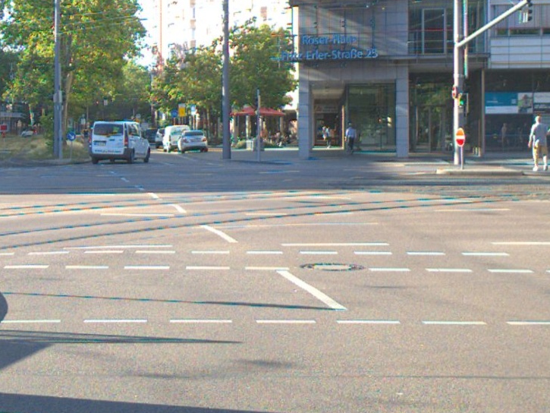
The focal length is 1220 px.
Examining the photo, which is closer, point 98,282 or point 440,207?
point 98,282

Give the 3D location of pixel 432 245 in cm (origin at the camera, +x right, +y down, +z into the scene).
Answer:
(213, 50, 1701)

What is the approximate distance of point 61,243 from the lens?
1729 cm

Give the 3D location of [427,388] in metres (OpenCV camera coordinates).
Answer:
(0.92, 1.05, 7.63)

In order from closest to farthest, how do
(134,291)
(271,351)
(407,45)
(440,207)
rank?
(271,351), (134,291), (440,207), (407,45)

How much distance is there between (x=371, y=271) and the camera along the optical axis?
550 inches

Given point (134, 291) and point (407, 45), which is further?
point (407, 45)

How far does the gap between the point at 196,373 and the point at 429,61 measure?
185 ft

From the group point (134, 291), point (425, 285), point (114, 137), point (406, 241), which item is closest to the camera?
point (134, 291)

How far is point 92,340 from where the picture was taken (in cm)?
909

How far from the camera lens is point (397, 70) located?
63.4 m

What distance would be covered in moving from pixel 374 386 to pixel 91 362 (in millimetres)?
1924

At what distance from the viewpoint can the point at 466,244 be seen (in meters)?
17.0

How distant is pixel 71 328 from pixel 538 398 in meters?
3.85

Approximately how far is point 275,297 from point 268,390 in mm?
4196

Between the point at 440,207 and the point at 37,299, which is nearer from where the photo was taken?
the point at 37,299

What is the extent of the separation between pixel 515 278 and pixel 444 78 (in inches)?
2195

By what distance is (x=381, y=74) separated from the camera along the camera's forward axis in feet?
209

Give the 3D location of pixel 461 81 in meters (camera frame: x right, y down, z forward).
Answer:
(8.91, -5.71, 59.22)

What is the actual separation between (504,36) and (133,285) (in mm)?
51173

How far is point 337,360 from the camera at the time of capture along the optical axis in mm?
8484

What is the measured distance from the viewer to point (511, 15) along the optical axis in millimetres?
61084

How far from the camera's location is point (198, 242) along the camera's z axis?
17.1 metres
